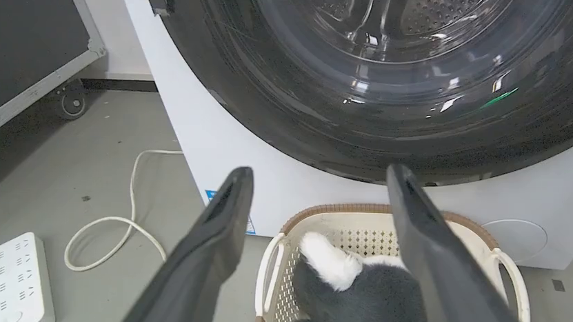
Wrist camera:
1. Estimate how far from the lens the surface at column 142, row 57 is. No need to be exact.
1138 millimetres
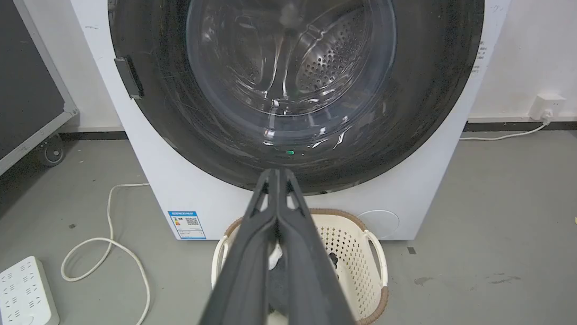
2. Estimate how far from the lens the white power strip at column 26, row 300 is. No need to be exact.
558 millimetres
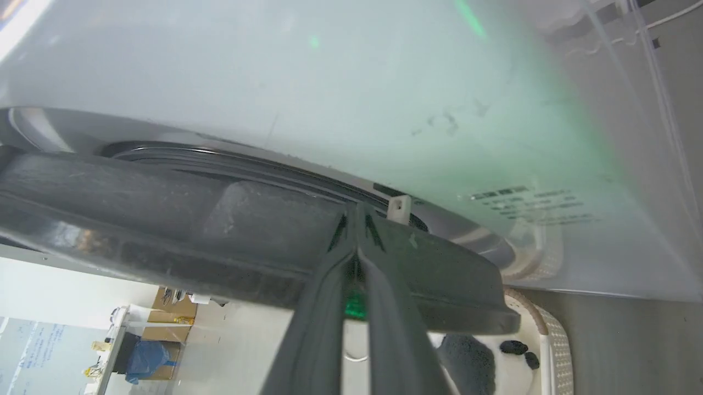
3. Estimate how far from the lens the surface at column 628, row 345 is. No need to be exact.
369 millimetres
